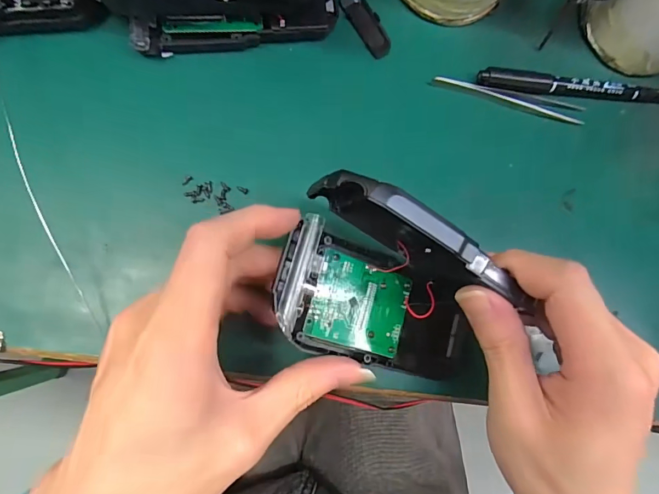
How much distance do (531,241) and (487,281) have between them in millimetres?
107

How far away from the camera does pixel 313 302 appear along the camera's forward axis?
0.20m

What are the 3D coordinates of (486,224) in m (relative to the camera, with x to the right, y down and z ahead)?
(0.101, -0.014, 0.265)

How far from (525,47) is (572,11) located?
4.6cm

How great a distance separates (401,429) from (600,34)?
1.113 feet

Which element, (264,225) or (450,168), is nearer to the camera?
(264,225)

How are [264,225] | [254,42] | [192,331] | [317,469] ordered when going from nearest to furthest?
[192,331], [264,225], [254,42], [317,469]

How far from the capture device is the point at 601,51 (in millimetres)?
282

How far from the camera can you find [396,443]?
1.197ft

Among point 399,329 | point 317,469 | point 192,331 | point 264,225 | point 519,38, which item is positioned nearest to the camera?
point 192,331

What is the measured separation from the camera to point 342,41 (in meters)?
0.26

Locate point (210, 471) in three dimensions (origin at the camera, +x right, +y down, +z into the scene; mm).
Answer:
(-46, 88, 159)

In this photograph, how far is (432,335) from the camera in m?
0.24

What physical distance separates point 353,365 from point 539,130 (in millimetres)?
197

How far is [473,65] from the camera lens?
0.27m

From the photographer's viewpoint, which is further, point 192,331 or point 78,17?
point 78,17

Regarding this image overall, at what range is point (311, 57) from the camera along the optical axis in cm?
26.3

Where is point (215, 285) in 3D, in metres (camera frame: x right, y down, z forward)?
(-0.043, 0.015, 0.155)

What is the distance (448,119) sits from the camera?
0.27 metres

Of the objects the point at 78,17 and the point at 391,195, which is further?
the point at 78,17

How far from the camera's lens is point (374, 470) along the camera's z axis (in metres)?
0.36

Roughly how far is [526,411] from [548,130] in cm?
18.4

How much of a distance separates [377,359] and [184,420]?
3.92 inches
